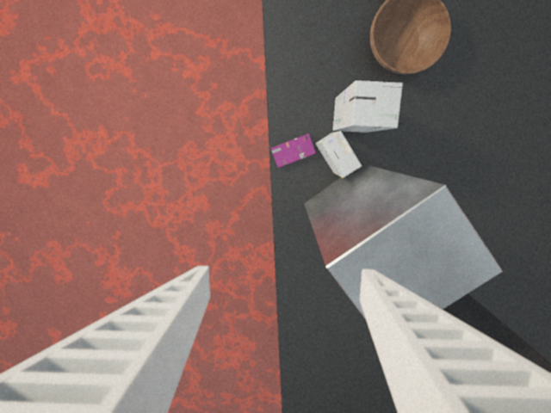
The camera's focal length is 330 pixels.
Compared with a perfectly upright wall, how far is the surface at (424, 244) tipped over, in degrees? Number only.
90

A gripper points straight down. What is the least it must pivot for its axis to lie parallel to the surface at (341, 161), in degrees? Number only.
90

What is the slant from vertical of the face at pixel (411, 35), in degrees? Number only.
90

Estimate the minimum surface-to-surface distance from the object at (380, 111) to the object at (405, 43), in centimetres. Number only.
3.6

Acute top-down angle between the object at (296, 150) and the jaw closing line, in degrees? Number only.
22

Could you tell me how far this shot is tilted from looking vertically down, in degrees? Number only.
11

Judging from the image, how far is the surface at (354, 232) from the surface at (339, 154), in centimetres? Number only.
16.4

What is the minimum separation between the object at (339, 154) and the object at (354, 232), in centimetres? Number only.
1.0

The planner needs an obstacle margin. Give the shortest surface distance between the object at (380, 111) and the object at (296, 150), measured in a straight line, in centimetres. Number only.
3.4

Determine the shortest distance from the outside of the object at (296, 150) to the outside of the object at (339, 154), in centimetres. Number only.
0.5

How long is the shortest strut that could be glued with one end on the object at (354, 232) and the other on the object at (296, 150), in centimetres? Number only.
5.0

